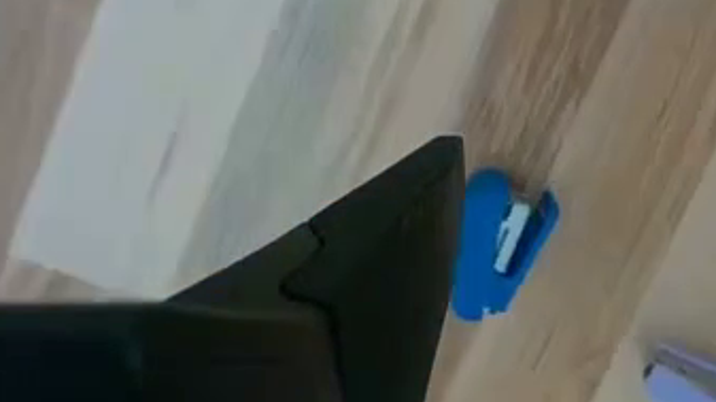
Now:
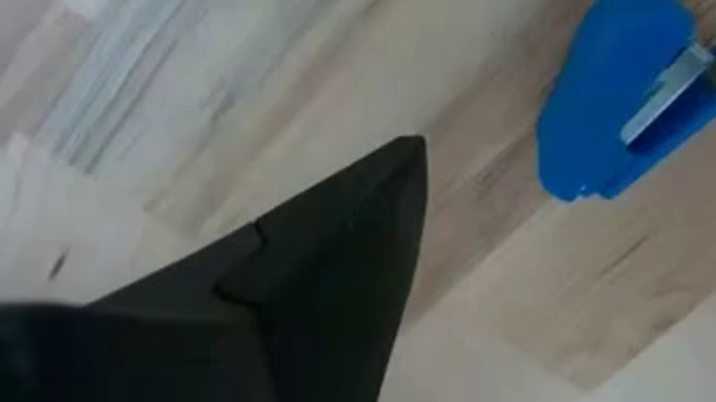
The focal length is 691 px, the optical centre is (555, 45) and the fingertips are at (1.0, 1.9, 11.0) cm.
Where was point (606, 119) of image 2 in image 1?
[483, 261]
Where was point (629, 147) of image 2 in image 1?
[505, 274]
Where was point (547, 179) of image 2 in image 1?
[465, 311]
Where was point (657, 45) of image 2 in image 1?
[495, 209]
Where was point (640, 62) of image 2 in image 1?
[492, 219]
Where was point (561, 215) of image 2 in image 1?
[491, 333]
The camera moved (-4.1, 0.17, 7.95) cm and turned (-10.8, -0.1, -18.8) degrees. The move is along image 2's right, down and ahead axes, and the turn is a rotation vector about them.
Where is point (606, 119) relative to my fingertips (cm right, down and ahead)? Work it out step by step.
Match in image 1: (483, 261)
Lens distortion: small
Without the rotation = (483, 261) rotated by (10.8, 0.1, 18.8) degrees = (444, 94)
Shift in x = 444 - 606 = -162 px
Pixels from centre = 444 - 555 = -111 px
Depth = (focal length × move right - pixels from centre × move ahead) / shift = (691 × (-4.1) - (-111) × 7.95) / (-162) = (-2833.1 - (-882.45)) / (-162) = -1950.65 / (-162) = 12.0 cm
Right of the camera = (x - centre x) × depth / focal length = (606 - 555) × 12.0 / 691 = 0.9 cm
Down from the camera = (y - centre y) × depth / focal length = (119 - 45) × 12.0 / 691 = 1.3 cm
From the fingertips = (right, down, depth) - fingertips = (0.9, 1.3, 12.0) - (1.0, 1.9, 11.0) = (-0.1, -0.6, 1.0) cm
Between the fingers? maybe
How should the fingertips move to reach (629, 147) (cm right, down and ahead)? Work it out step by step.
Match in image 1: (505, 274)
Lens distortion: small
Without the rotation = (505, 274) rotated by (10.8, 0.1, 18.8) degrees = (461, 112)
Shift in x = 461 - 629 = -168 px
Pixels from centre = 461 - 555 = -94 px
Depth = (focal length × move right - pixels from centre × move ahead) / shift = (691 × (-4.1) - (-94) × 7.95) / (-168) = (-2833.1 - (-747.3)) / (-168) = -2085.8 / (-168) = 12.4 cm
Right of the camera = (x - centre x) × depth / focal length = (629 - 555) × 12.4 / 691 = 1.3 cm
Down from the camera = (y - centre y) × depth / focal length = (147 - 45) × 12.4 / 691 = 1.8 cm
From the fingertips = (right, down, depth) - fingertips = (1.3, 1.8, 12.4) - (1.0, 1.9, 11.0) = (0.3, -0.1, 1.4) cm
Between the fingers? maybe
